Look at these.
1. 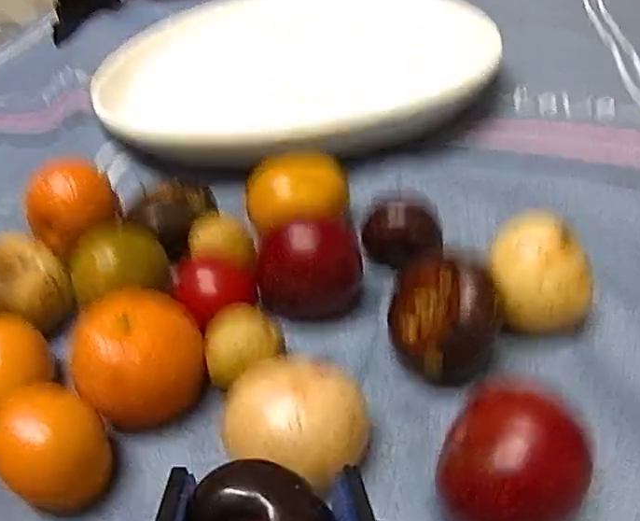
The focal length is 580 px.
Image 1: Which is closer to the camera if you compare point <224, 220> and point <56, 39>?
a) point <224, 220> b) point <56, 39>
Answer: a
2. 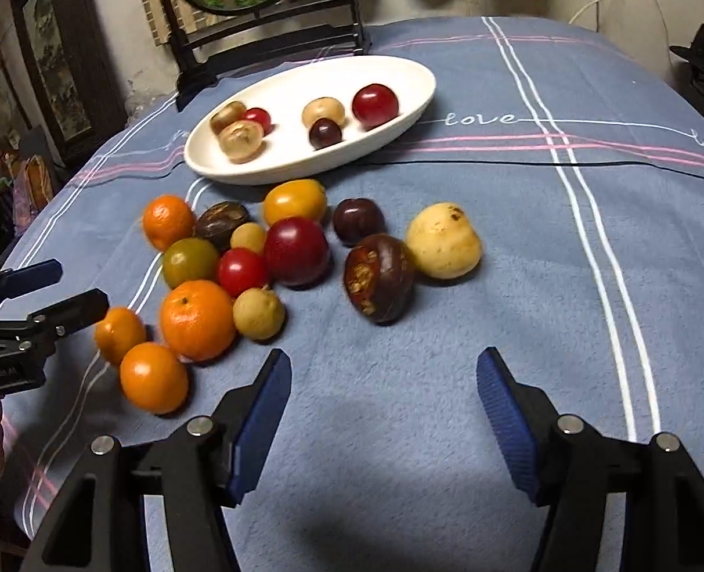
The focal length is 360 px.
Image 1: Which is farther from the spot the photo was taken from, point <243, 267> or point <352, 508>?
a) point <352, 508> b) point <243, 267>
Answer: b
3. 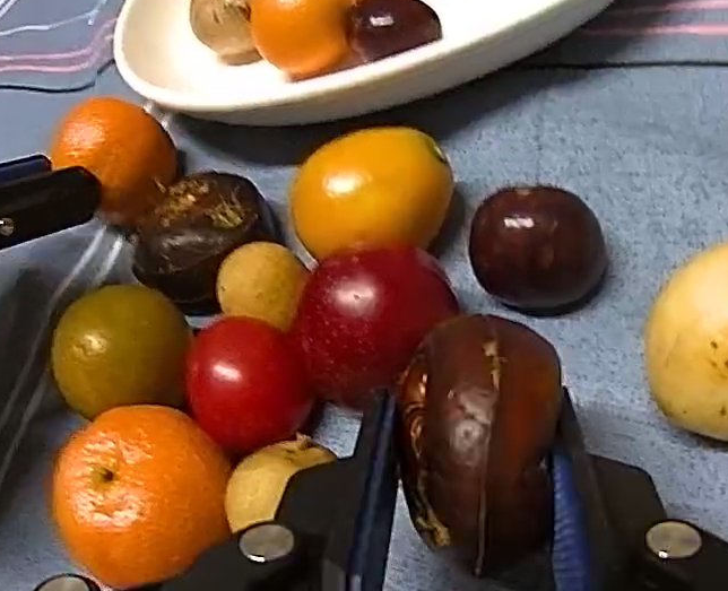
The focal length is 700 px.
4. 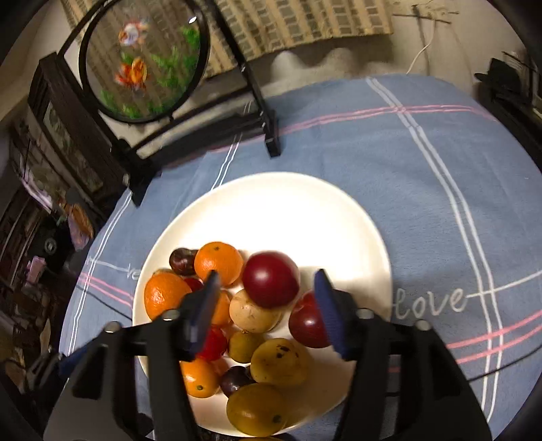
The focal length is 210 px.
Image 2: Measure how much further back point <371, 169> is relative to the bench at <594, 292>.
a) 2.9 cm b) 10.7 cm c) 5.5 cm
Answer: b
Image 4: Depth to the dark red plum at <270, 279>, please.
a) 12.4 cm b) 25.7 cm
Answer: a
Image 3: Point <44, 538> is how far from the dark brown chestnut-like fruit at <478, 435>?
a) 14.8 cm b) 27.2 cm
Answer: a
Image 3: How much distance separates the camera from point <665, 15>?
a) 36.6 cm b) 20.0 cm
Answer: b
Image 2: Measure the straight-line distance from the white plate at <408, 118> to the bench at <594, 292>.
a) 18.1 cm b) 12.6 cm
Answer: a
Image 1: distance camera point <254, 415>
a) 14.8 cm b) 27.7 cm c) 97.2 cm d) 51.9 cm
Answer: a
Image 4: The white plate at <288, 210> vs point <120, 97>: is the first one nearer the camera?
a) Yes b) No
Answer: a
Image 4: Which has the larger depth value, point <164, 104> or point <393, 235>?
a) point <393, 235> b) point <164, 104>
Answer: b
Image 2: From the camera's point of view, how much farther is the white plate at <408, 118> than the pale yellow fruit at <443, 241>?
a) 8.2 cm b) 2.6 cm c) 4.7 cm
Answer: a
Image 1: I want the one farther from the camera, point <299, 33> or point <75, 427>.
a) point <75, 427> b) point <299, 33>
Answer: b
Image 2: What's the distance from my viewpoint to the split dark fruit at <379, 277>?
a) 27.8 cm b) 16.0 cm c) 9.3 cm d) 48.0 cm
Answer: b
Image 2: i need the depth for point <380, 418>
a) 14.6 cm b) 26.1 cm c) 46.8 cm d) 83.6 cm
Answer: a
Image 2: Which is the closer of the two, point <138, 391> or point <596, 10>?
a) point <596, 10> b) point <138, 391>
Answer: b
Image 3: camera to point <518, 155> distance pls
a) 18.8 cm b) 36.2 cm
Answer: a
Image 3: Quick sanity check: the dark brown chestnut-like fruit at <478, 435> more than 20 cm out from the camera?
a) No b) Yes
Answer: a
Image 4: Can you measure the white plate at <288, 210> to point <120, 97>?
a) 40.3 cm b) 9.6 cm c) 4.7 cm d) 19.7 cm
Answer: a
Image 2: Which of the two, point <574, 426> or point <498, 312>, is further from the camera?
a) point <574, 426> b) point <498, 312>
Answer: b
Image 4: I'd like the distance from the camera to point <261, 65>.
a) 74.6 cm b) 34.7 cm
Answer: a
